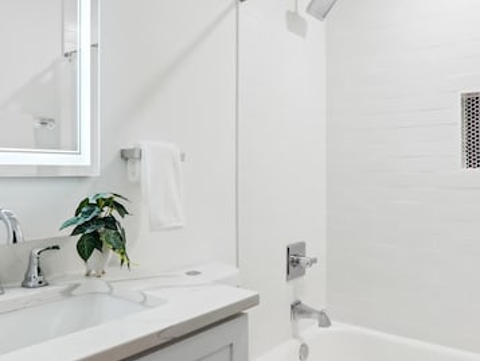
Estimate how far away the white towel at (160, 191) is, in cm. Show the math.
Opposite edges: (158, 141), (164, 230)
Real size ≈ 27.8 cm
Size in pixels = sqrt((164 - 158)^2 + (230 - 141)^2) = 89 px
Focal length ≈ 430 px
Depth = focal length * real size / size in pixels = 430 * 27.8 / 89 = 134.3 cm
